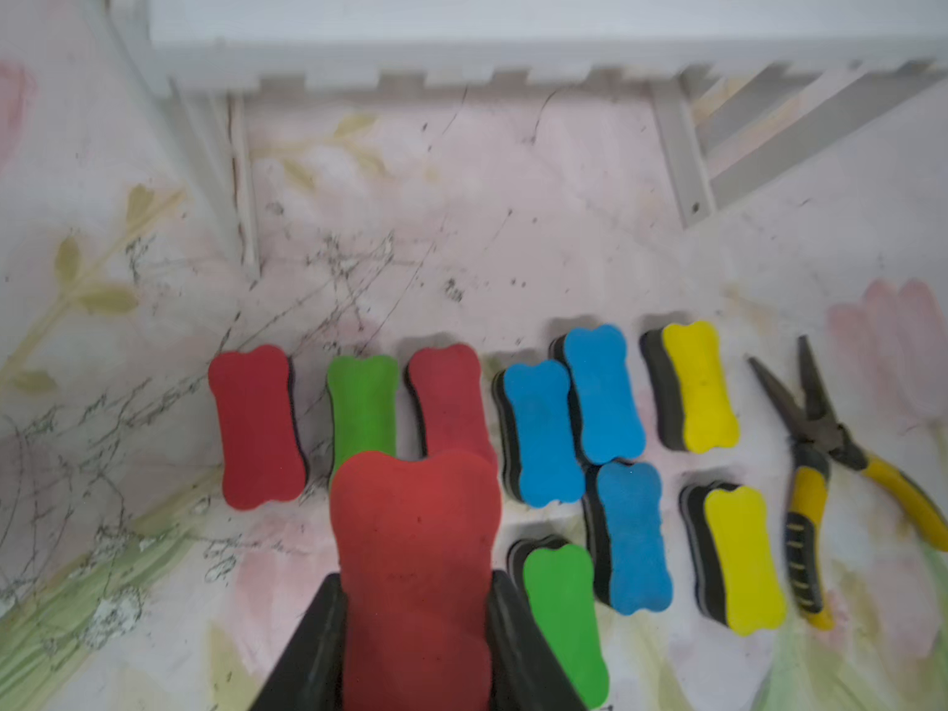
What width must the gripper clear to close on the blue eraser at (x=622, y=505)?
3.8 cm.
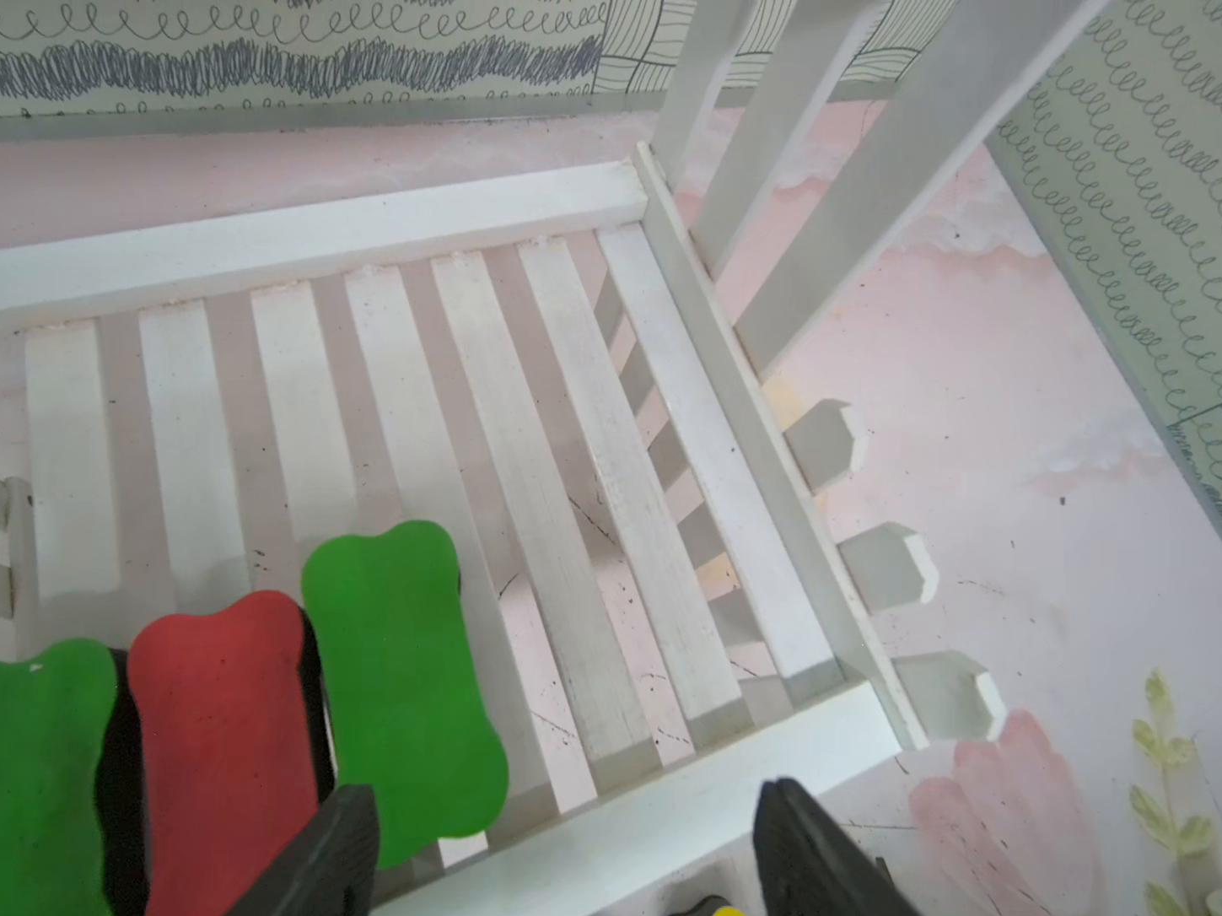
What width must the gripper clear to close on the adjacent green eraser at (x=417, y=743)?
3.3 cm.
